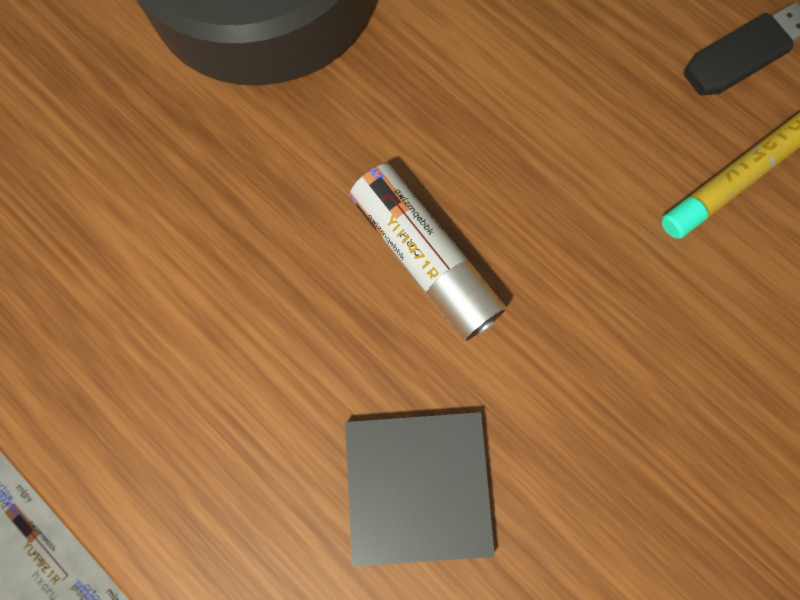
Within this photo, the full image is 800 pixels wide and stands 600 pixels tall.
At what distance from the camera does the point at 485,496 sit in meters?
0.22

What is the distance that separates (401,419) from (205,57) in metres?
0.14

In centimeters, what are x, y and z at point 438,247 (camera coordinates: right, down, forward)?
(1.3, -1.7, 22.3)

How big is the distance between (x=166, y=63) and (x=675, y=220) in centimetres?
19.8

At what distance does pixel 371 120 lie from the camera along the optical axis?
253 mm

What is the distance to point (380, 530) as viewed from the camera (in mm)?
216

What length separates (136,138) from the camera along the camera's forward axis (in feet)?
0.84

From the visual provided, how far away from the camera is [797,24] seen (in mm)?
249

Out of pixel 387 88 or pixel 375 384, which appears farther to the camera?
pixel 387 88

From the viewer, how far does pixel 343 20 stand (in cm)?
24.1

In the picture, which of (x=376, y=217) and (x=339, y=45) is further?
(x=339, y=45)

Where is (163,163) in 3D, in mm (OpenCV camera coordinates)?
(-88, -51, 252)

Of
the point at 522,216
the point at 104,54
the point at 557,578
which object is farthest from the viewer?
the point at 104,54

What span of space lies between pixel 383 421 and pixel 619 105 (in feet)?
0.47

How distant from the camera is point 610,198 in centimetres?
24.3

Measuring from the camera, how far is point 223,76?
250 millimetres

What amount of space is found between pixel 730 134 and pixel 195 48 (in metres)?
0.19

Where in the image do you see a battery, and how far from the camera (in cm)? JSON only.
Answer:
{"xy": [427, 252], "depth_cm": 22.2}

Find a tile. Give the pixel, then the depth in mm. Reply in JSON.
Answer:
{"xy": [418, 490], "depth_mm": 218}
